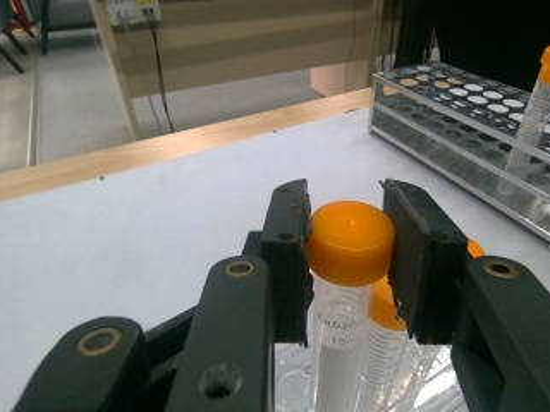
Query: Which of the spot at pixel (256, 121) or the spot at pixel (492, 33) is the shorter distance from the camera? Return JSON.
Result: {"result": "spot at pixel (256, 121)"}
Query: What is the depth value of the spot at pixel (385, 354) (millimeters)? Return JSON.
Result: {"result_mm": 113}
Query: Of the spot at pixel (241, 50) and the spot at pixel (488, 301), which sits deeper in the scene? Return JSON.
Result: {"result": "spot at pixel (241, 50)"}
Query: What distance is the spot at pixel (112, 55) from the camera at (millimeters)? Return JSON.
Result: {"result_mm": 1414}
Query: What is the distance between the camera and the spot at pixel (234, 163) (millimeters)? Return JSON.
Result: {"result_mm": 409}
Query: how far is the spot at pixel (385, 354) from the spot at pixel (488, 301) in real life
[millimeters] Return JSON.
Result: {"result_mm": 61}
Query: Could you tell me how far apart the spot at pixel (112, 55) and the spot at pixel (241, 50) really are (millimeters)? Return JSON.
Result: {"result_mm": 489}
